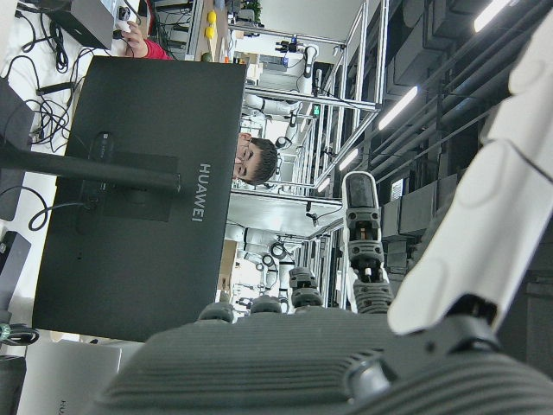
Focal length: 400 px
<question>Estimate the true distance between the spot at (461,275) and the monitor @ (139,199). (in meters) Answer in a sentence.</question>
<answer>It's about 0.685 metres.</answer>
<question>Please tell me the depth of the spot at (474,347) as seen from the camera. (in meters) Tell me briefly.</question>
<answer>Around 0.090 metres.</answer>
